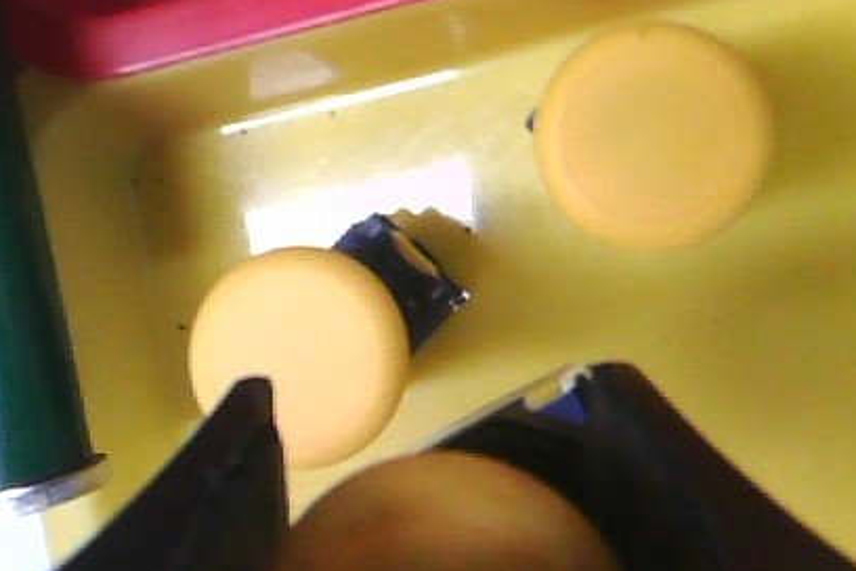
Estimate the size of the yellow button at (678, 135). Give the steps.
Physical size ≈ 3.7 cm
Edge pixels: (536, 135), (771, 135)
Apparent size = 771 − 536 = 235 px
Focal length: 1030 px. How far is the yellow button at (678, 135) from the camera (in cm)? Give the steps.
Depth = focal length × physical size / apparent size = 1030 × 3.7 / 235 = 16.2 cm
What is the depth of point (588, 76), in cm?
17.0
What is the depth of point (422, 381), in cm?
24.8
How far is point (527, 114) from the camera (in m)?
0.25
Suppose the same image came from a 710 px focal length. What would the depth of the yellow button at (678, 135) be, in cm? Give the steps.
Depth = focal length × physical size / apparent size = 710 × 3.7 / 235 = 11.2 cm
